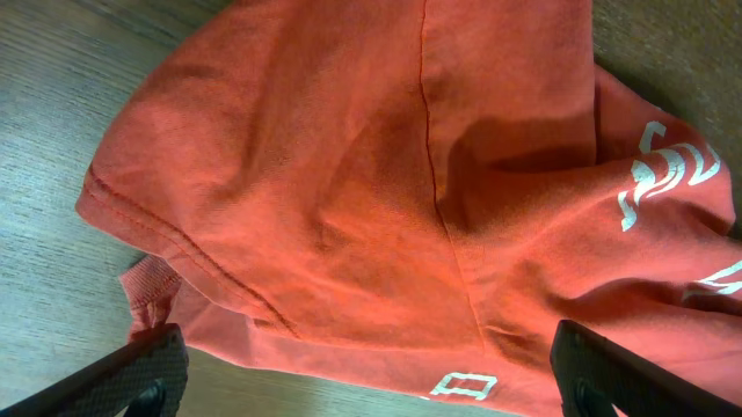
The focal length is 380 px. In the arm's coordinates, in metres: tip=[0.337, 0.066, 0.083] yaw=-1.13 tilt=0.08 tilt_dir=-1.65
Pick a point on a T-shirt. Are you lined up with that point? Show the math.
T-shirt: pixel (400, 190)
Spot straight below the gripper: (359, 211)
Error right in the picture: about 0.017 m
Error up in the picture: about 0.008 m
Picture right, in the arm's axes = (cos(yaw), sin(yaw)) = (cos(-1.13), sin(-1.13)) = (0.427, -0.904)
Picture up, in the arm's axes = (-sin(yaw), cos(yaw)) = (0.904, 0.427)
Move = error right * picture right + error up * picture up = 0.017 * (0.427, -0.904) + 0.008 * (0.904, 0.427) = (0.014, -0.012) m
Goal = tip + move = (0.337, 0.066) + (0.014, -0.012) = (0.351, 0.054) m
Distance to move = sqrt(0.014^2 + (-0.012)^2) = 0.018 m
Lined up (within 0.02 m)? 0.018 < 0.02, so yes
